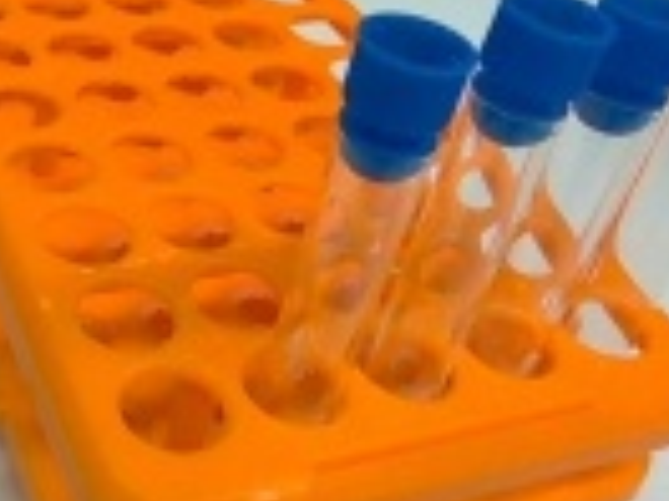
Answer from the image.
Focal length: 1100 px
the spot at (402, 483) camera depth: 7.5 in.
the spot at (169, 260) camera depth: 8.2 in.
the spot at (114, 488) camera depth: 6.7 in.
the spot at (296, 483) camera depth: 7.1 in.
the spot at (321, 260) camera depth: 6.9 in.
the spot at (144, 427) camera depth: 7.4 in.
